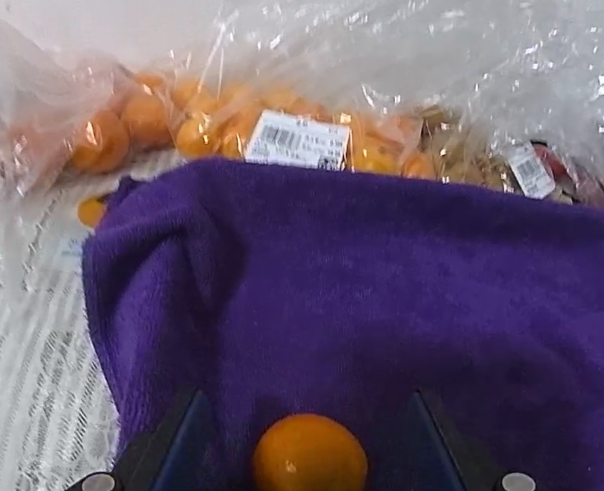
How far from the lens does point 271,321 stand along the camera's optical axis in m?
0.190

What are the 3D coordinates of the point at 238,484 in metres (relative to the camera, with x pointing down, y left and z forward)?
(0.077, 0.021, 0.130)

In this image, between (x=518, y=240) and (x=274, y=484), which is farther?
(x=518, y=240)

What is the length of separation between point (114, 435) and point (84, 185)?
0.162 m

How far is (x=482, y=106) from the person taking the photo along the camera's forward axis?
0.291m

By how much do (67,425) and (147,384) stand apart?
0.169ft

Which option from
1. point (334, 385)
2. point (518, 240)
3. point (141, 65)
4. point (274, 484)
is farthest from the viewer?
point (141, 65)

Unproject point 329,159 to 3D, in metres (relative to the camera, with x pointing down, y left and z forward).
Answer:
(-0.050, -0.016, 0.258)

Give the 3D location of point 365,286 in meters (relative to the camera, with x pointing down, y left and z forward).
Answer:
(0.019, -0.030, 0.213)

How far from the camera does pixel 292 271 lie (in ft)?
0.703

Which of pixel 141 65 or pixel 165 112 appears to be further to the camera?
pixel 141 65

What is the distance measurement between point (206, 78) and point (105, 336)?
187 mm

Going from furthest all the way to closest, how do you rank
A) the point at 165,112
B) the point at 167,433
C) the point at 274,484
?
the point at 165,112
the point at 274,484
the point at 167,433

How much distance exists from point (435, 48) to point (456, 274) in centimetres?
17.2

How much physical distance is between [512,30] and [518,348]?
238 mm

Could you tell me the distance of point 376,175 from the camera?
0.231 m

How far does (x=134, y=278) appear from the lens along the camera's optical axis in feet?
0.526

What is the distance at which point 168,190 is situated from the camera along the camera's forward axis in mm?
190

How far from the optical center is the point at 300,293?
20.5 centimetres

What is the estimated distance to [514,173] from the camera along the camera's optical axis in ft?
0.874

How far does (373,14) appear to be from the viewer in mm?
286

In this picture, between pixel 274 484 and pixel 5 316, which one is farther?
pixel 5 316

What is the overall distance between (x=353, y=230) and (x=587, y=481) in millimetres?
167
